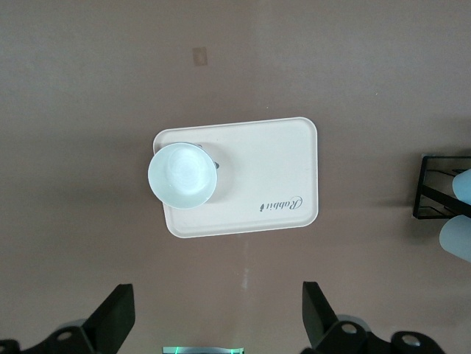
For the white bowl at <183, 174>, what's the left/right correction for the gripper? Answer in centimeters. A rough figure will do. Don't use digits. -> Left nine centimetres
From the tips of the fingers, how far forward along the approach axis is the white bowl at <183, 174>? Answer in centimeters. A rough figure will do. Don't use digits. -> Thirty-eight centimetres
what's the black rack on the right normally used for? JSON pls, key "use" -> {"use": "holding cups or dishes"}
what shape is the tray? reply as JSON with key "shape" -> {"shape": "rectangle with rounded corners"}
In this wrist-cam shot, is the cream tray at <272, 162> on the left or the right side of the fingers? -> Right
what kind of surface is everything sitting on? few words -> plain brownish-grey flat surface
